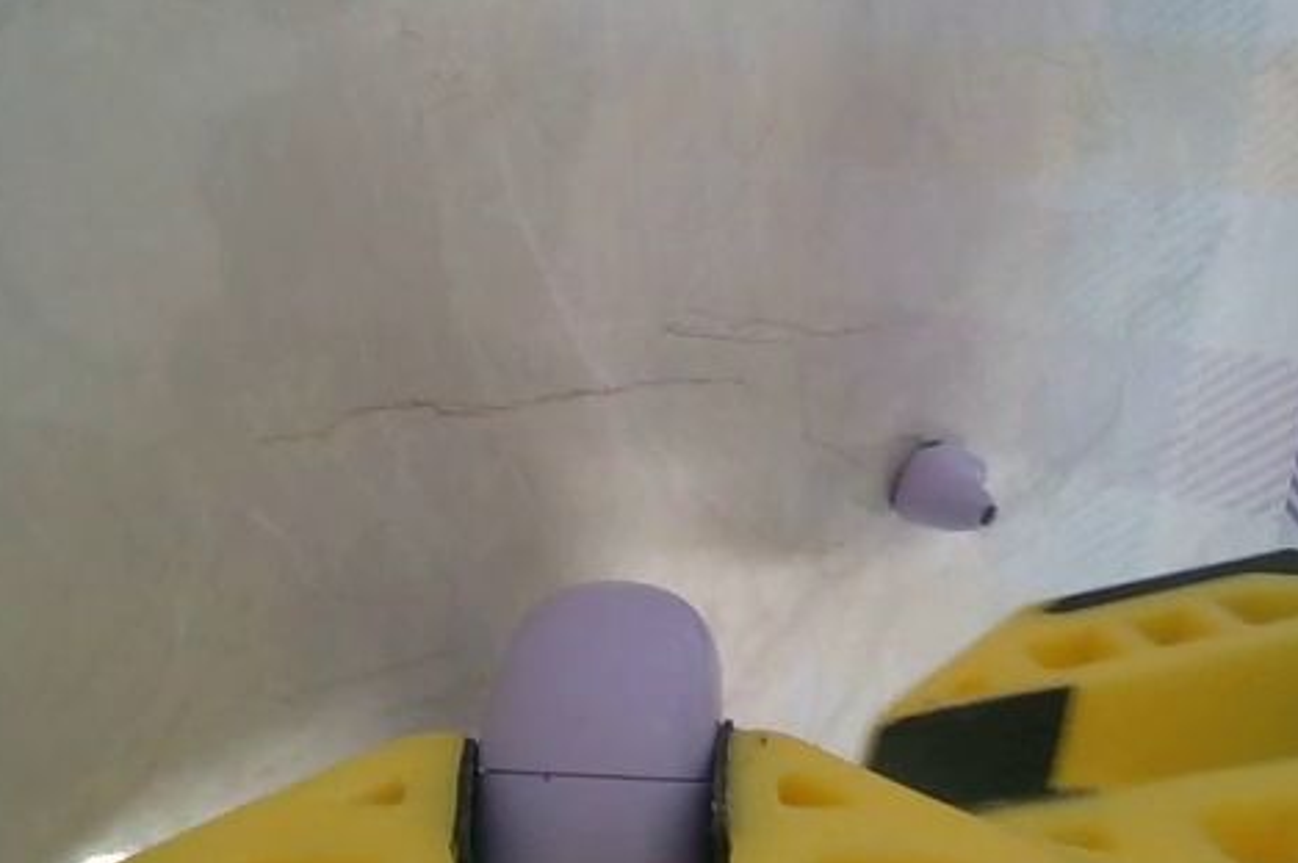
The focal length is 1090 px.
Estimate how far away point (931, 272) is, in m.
0.19
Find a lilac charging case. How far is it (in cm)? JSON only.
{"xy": [601, 676], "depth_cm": 8.7}
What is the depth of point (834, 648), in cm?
18.5
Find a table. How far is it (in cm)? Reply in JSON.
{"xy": [269, 136], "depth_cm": 8.9}
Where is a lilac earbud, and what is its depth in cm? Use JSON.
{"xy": [939, 482], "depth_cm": 19.2}
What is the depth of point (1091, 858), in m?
0.09
